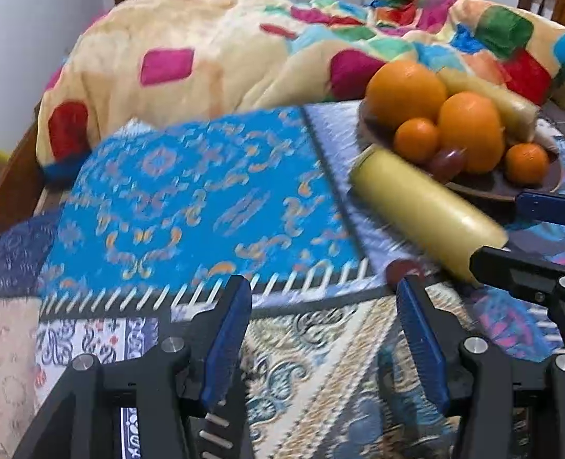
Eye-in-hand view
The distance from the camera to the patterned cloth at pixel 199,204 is 21 cm.
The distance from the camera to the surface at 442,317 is 9 cm.
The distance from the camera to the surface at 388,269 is 17 cm.
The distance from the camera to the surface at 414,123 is 20 cm.
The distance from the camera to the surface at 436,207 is 16 cm.
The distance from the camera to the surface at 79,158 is 49 cm.
